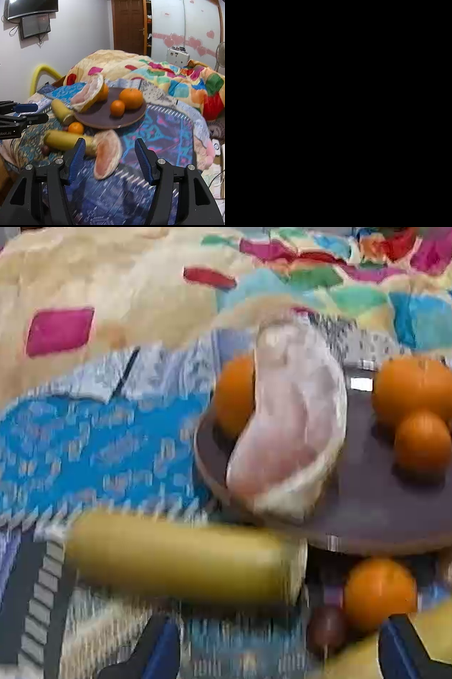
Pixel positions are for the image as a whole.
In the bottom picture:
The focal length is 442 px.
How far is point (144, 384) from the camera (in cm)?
45.6
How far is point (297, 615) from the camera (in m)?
0.201
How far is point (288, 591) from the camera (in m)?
0.184
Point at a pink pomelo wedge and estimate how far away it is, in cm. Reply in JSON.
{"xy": [291, 423], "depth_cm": 21.7}
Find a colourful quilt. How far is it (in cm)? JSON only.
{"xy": [352, 288], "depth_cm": 60.5}
